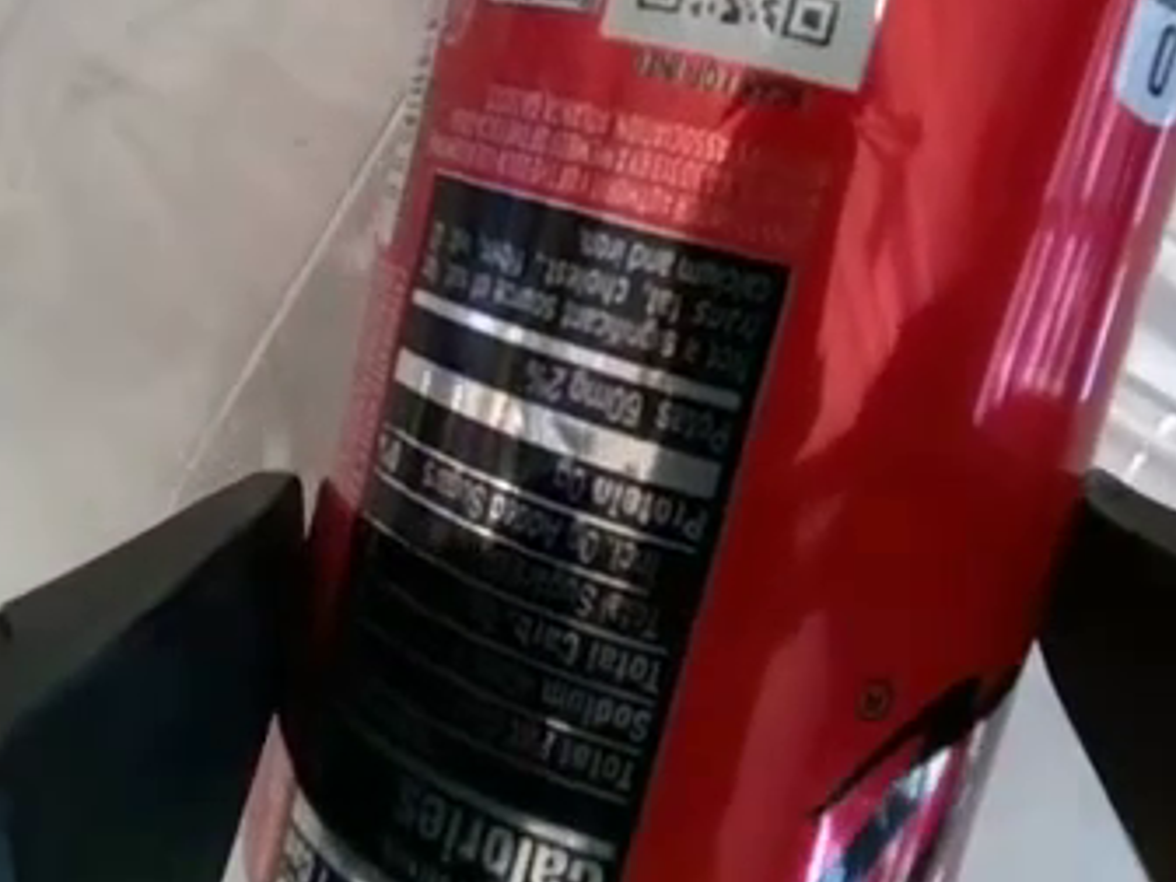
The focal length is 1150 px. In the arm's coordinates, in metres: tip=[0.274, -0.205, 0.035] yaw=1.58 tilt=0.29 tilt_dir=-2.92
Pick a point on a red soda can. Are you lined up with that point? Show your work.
Red soda can: at (750, 313)
Spot straight below the gripper: (683, 533)
Offset right in the image ≈ 0.003 m
Offset up in the image ≈ 0.022 m
Image right, in the arm's axes = (cos(yaw), sin(yaw)) = (cos(1.58), sin(1.58)) = (-0.009, 1.000)
Image up, in the arm's axes = (-sin(yaw), cos(yaw)) = (-1.000, -0.009)
Move = offset right × image right + offset up × image up = 0.003 × (-0.009, 1.000) + 0.022 × (-1.000, -0.009) = (-0.022, 0.003) m
Goal = tip + move = (0.274, -0.205) + (-0.022, 0.003) = (0.252, -0.202) m
Length of the move = √((-0.022)² + 0.003²) = 0.022 m
Lined up (within 0.02 m)? 0.022 ≥ 0.02, so no
